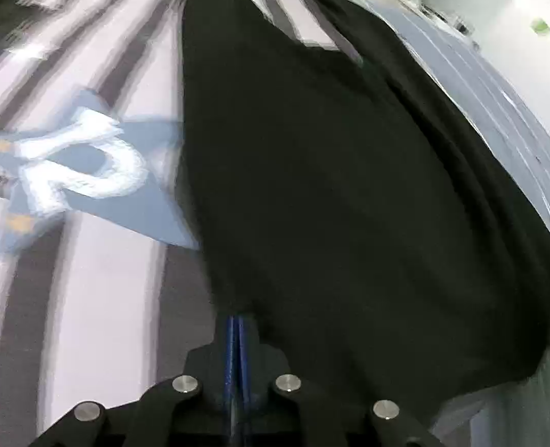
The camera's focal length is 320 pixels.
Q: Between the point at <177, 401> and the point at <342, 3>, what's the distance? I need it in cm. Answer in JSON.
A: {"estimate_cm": 73.4}
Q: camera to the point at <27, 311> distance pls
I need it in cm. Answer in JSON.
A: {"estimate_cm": 15.7}
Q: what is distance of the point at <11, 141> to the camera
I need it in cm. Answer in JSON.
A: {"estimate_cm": 22.1}
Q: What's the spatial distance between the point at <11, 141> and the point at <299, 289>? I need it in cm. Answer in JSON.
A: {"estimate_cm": 29.9}
